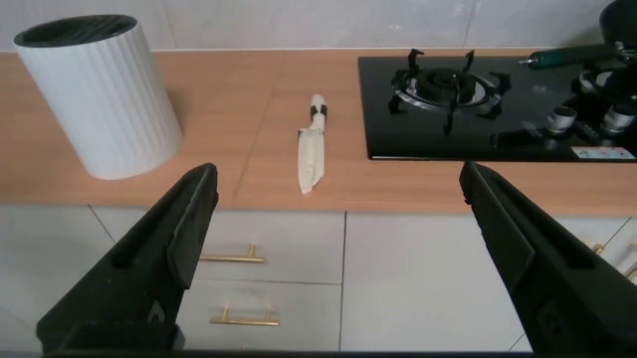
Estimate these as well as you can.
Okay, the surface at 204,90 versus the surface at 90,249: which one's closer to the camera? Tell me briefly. Looks like the surface at 90,249.
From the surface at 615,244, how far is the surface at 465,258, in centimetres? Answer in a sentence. The distance is about 20.7 cm.
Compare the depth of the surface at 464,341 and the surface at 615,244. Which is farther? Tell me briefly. The surface at 464,341.
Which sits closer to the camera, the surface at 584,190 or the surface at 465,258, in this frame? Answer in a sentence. The surface at 584,190 is nearer the lens.
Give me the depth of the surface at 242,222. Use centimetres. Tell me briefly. 48.8 cm or so.
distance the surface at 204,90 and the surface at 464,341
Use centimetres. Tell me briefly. About 85.6 cm apart.
